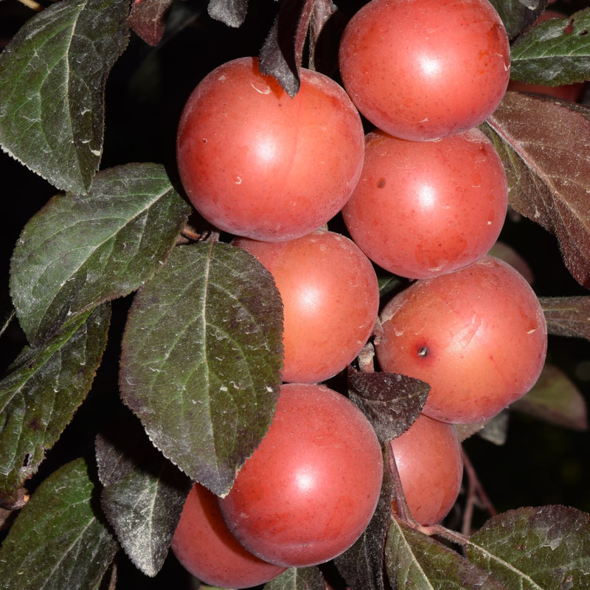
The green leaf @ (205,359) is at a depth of 25.6 cm.
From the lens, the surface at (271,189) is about 25.7 cm away.
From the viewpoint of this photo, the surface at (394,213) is 27.7 cm away.
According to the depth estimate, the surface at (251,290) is 26.3 cm from the camera.
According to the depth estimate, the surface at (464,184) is 27.7 cm from the camera.
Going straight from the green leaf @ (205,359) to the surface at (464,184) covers 6.5 cm.
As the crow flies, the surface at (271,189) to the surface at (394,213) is 3.1 cm.
